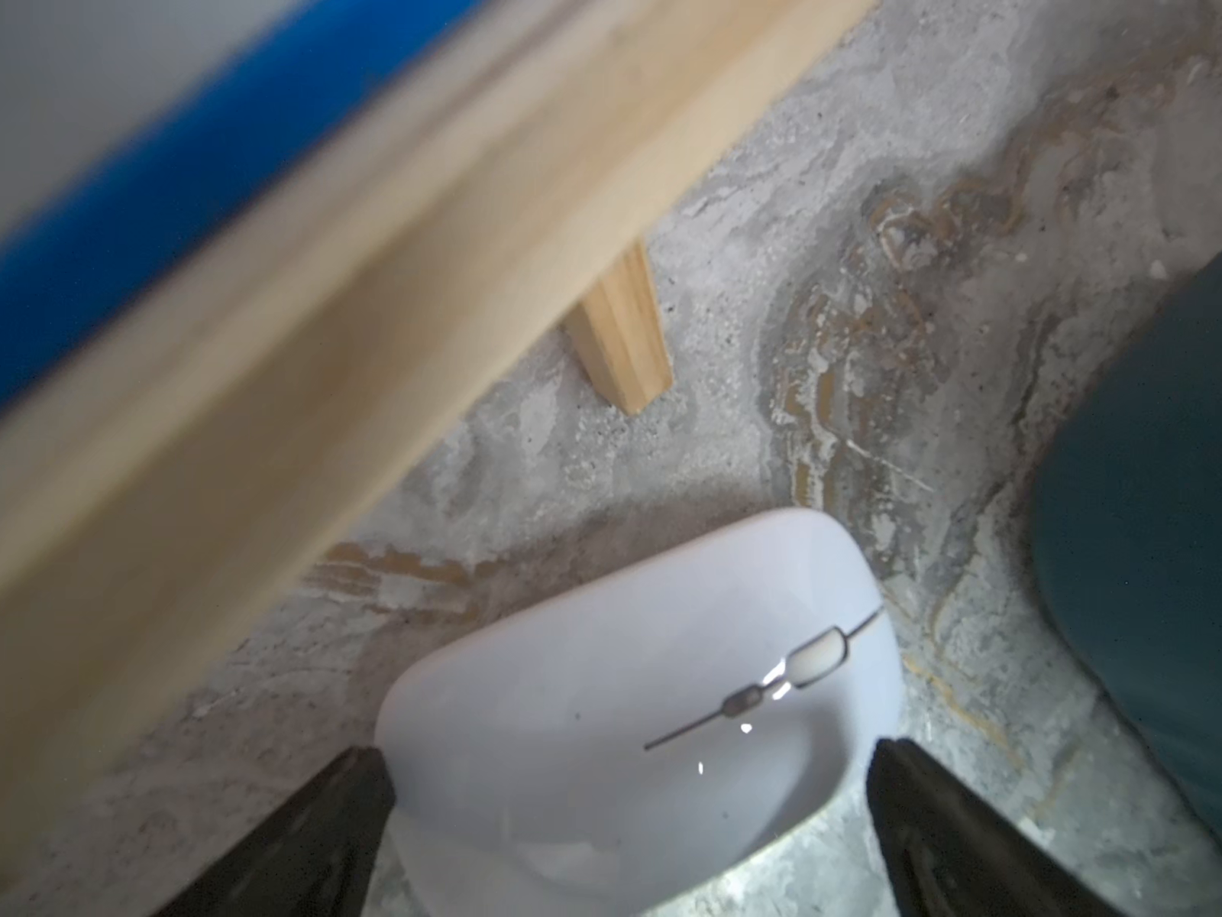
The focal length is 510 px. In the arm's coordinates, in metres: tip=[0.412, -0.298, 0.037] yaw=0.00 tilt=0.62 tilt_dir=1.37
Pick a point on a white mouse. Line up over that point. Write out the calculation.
White mouse: at (638, 698)
Spot straight below the gripper: (629, 757)
Offset right in the picture: about 0.001 m
Offset up in the picture: about 0.012 m
Picture right, in the arm's axes = (cos(yaw), sin(yaw)) = (cos(0.00), sin(0.00)) = (1.000, 0.000)
Picture up, in the arm's axes = (-sin(yaw), cos(yaw)) = (0.000, 1.000)
Move = offset right * picture right + offset up * picture up = 0.001 * (1.000, 0.000) + 0.012 * (0.000, 1.000) = (0.001, 0.012) m
Goal = tip + move = (0.412, -0.298) + (0.001, 0.012) = (0.413, -0.286) m
Length of the move = sqrt(0.001^2 + 0.012^2) = 0.012 m
Lined up already (within 0.02 m)? 0.012 < 0.02, so yes
